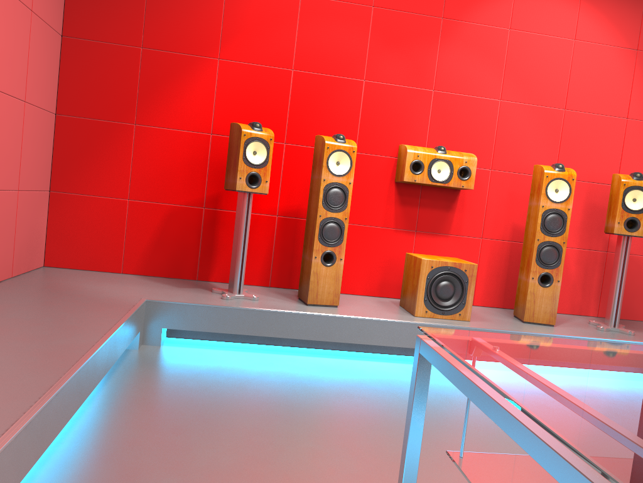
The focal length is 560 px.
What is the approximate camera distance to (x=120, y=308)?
2.75 meters

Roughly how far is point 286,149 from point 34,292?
1.80 metres

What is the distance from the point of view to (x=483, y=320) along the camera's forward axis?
11.7ft

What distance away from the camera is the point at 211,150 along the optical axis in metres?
3.77

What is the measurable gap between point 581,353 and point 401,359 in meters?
2.52

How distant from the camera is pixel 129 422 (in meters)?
2.04

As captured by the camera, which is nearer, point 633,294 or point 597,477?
point 597,477

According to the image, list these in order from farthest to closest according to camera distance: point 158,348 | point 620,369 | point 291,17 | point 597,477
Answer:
point 291,17
point 158,348
point 620,369
point 597,477

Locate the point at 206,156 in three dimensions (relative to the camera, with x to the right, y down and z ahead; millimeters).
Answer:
(-779, -571, 3765)

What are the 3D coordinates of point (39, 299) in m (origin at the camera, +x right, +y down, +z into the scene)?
(-1.39, 0.29, 2.74)

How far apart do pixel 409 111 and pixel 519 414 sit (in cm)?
351

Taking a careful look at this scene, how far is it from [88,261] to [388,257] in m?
2.05

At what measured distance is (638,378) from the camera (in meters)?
0.76

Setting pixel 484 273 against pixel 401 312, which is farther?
pixel 484 273

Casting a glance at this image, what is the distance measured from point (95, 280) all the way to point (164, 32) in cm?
167

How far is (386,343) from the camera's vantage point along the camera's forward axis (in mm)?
3214

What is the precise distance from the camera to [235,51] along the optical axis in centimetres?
373

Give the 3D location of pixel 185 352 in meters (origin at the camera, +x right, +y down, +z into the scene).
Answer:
(-0.73, 0.59, 2.99)

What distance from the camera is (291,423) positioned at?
2203 mm

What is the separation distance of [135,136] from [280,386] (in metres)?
2.03

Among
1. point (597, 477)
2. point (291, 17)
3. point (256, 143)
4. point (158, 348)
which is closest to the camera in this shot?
point (597, 477)

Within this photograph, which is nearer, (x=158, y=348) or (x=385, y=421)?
(x=385, y=421)

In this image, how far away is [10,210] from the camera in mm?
3089
